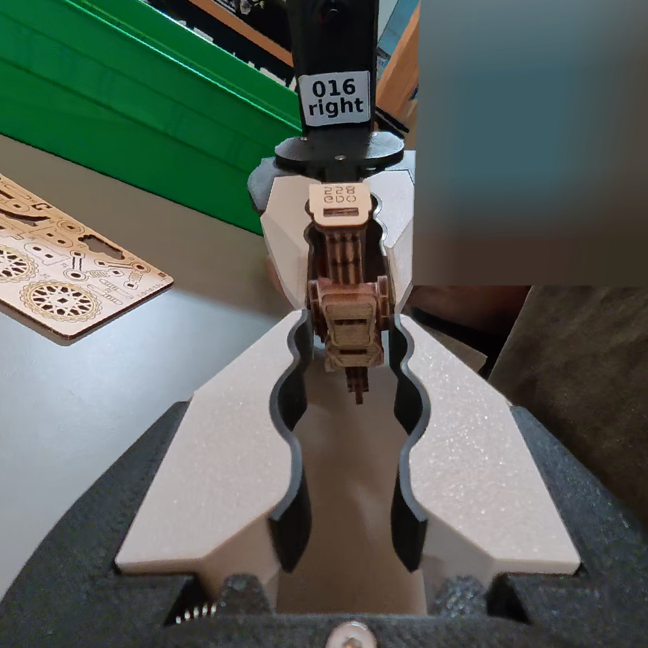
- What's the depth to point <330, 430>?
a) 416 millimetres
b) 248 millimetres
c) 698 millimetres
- b) 248 millimetres
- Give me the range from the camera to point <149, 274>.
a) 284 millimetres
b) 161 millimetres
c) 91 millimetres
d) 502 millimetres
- a) 284 millimetres
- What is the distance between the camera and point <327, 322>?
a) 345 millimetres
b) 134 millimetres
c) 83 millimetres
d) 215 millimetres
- b) 134 millimetres
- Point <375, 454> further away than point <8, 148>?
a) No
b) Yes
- a) No
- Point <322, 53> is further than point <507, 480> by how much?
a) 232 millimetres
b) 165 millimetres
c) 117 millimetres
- b) 165 millimetres
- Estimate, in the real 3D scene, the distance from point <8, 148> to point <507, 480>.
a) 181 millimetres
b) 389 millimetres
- b) 389 millimetres
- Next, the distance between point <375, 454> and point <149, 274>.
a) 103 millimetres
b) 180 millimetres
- b) 180 millimetres
